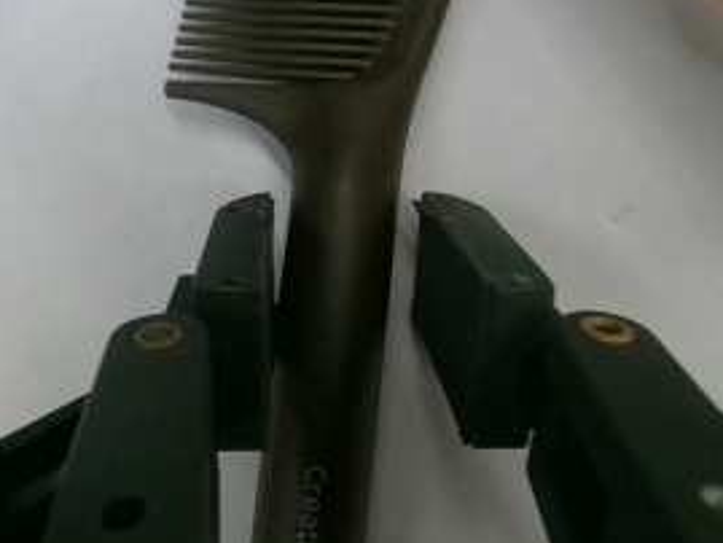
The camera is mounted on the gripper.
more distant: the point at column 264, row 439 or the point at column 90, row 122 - The point at column 90, row 122
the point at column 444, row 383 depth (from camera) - 0.088 m
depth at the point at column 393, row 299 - 0.105 m
